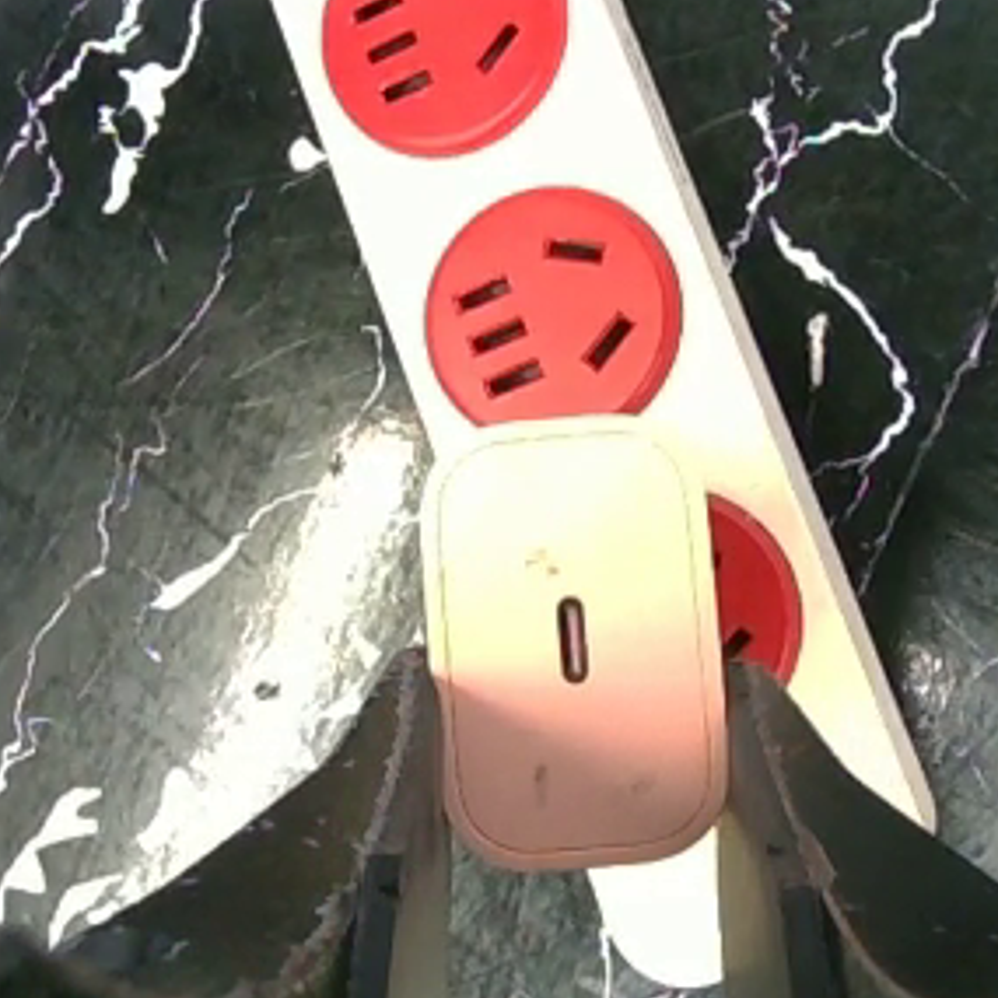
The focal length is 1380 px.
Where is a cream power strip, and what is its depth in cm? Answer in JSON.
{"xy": [537, 243], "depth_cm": 19.0}
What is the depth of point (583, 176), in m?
0.191
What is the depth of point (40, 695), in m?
0.231
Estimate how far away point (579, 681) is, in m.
0.130
